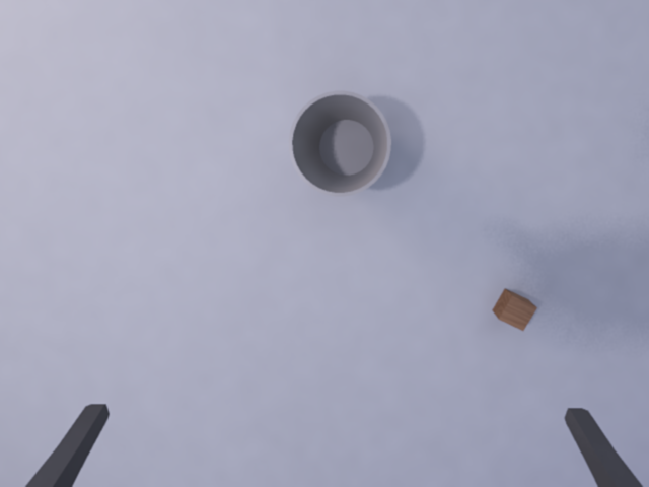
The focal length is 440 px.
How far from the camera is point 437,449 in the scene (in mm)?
488

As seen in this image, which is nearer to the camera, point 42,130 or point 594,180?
point 594,180

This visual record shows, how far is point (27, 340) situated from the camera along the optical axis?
52.8 cm

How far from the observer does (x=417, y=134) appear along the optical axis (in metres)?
0.43

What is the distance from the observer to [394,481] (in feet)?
1.65

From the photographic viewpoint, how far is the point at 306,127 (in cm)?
39.1

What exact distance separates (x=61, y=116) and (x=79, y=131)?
2.4cm

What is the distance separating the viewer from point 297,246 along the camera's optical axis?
0.47 meters

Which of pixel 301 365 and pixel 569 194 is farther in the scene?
pixel 301 365

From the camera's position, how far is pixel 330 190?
0.38m

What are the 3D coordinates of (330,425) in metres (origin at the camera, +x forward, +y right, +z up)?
(0.499, 0.007, -0.206)

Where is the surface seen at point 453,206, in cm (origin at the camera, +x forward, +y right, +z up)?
(43.8, 13.0, 3.7)

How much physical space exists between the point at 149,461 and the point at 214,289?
0.24m

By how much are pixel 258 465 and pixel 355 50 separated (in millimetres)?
470

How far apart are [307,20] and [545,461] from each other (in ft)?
1.72

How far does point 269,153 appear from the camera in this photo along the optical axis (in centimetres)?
45.3
